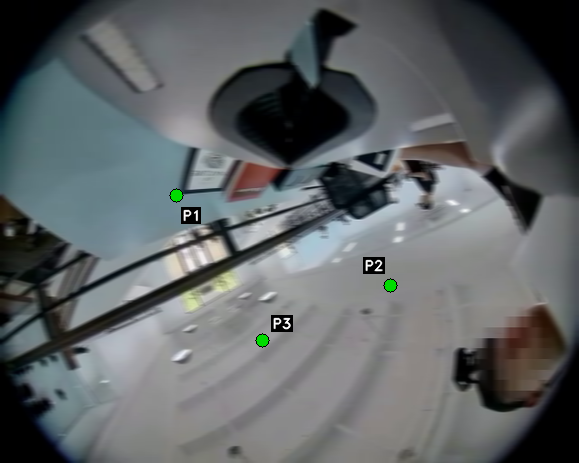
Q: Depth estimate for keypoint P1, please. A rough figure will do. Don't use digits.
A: Thirty-six centimetres.
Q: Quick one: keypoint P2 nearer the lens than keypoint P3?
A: Yes.
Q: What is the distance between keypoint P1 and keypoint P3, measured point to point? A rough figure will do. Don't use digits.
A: Five hundred centimetres.
